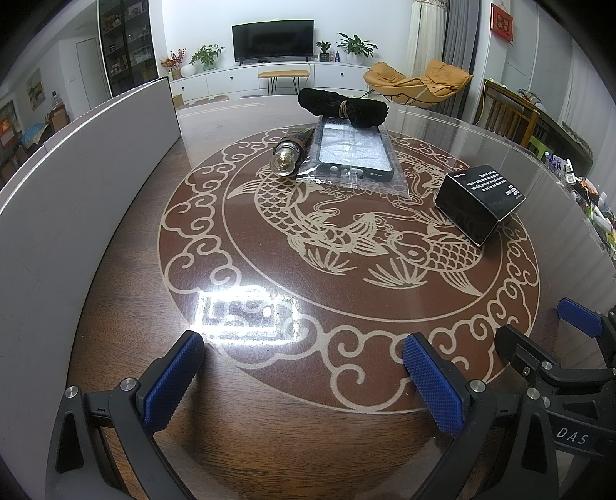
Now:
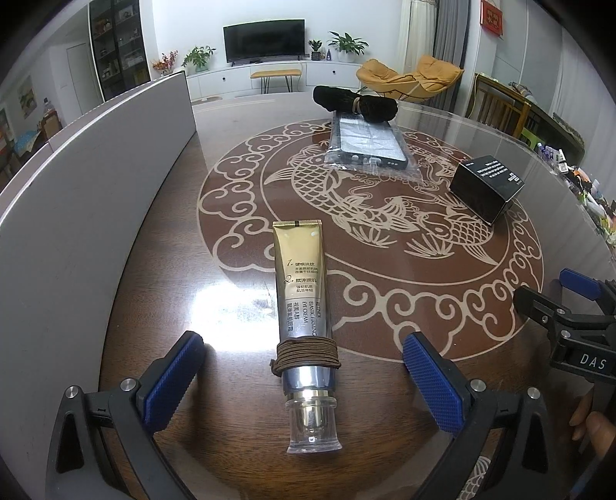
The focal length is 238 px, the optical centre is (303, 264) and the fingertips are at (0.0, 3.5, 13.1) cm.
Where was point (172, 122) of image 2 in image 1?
[151, 131]
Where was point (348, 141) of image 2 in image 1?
[328, 149]
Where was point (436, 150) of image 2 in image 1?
[428, 158]
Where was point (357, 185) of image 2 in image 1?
[324, 200]
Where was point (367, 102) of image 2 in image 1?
[353, 106]
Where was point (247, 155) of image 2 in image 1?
[219, 165]
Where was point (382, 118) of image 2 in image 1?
[369, 123]
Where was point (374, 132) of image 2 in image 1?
[360, 139]
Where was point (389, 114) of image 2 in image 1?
[378, 119]
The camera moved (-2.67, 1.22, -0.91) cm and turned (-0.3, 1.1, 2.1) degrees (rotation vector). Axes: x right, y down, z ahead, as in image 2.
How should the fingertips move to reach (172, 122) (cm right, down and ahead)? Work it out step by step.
In image 1: (151, 131)
Lens distortion: too large to triangulate
Estimated depth ≈ 16.0 cm
Right of the camera ≈ -11.7 cm
Down from the camera ≈ -12.6 cm
From the fingertips = (right, down, depth) - fingertips = (-11.7, -12.6, 16.0) - (0.0, 3.5, 13.1) = (-11.7, -16.1, 2.9) cm
Between the fingers? no
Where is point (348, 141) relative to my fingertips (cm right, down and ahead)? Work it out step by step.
In image 1: (328, 149)
Lens distortion: too large to triangulate
Estimated depth ≈ 17.4 cm
Right of the camera ≈ 3.6 cm
Down from the camera ≈ -10.1 cm
From the fingertips = (right, down, depth) - fingertips = (3.6, -10.1, 17.4) - (0.0, 3.5, 13.1) = (3.6, -13.6, 4.3) cm
Between the fingers? no
